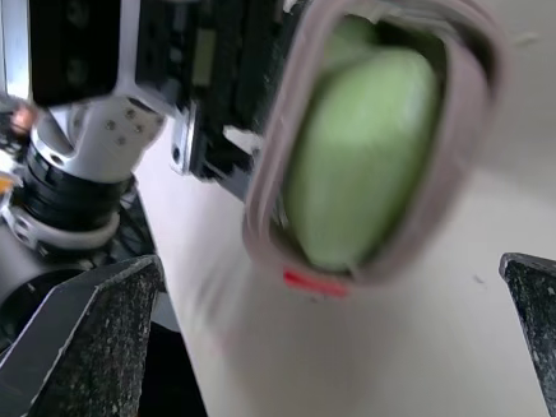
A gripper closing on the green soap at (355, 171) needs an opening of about 25 mm.
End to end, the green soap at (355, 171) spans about 48 mm.
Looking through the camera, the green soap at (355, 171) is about 98 mm away.
